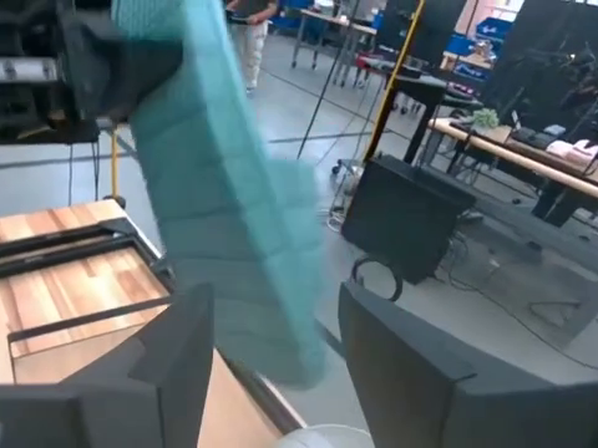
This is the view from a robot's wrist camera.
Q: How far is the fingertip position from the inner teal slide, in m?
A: About 0.10 meters
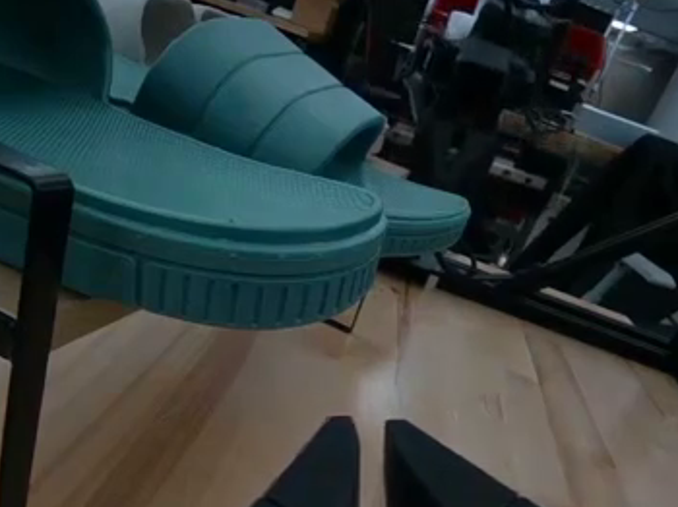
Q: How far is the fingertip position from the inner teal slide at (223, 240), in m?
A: About 0.09 meters
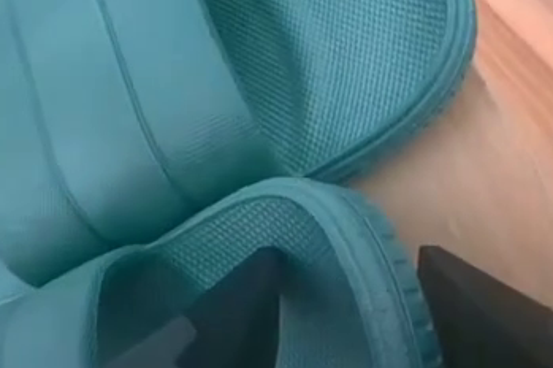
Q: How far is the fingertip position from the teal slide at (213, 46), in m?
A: About 0.06 meters
